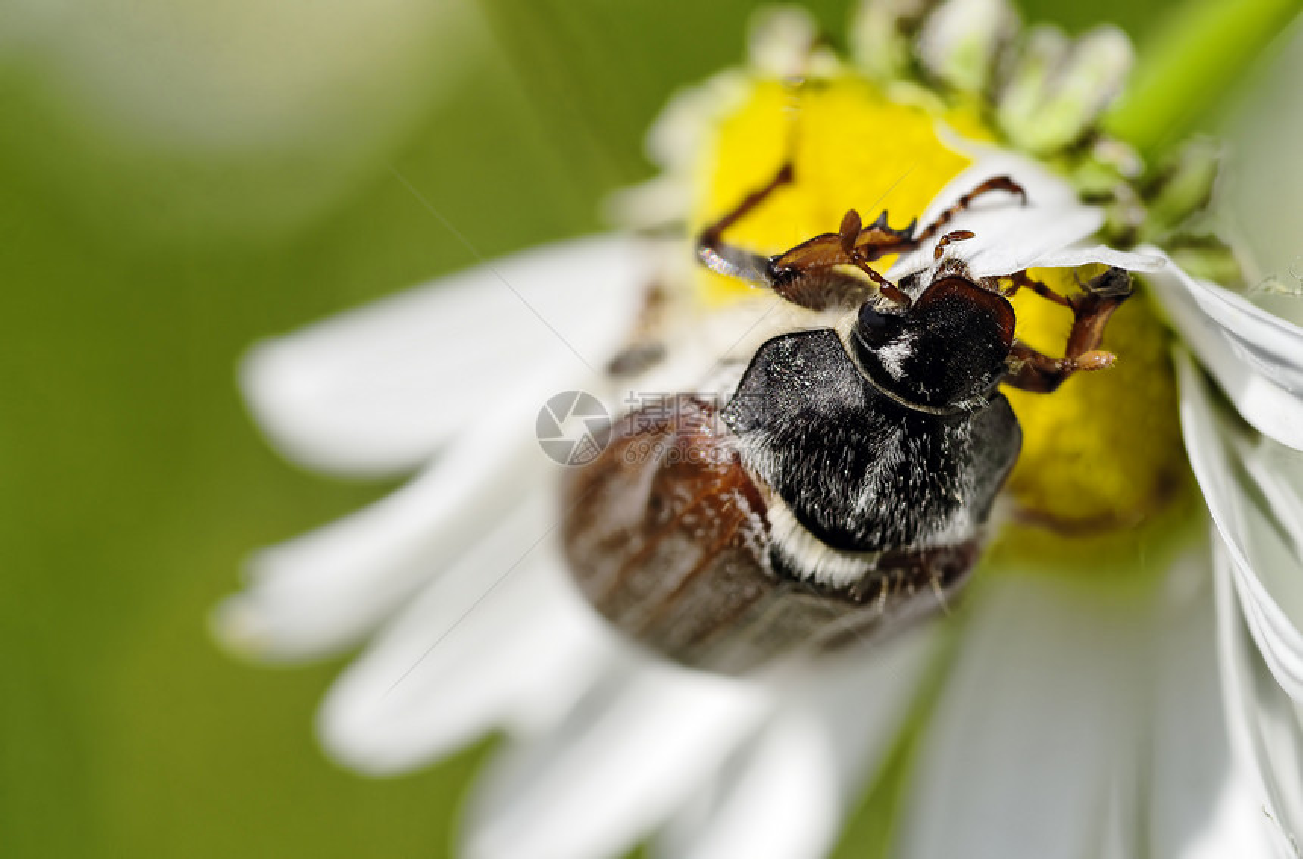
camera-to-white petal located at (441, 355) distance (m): 0.074
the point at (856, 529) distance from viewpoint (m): 0.054
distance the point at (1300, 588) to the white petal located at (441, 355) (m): 0.032
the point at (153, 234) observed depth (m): 0.091
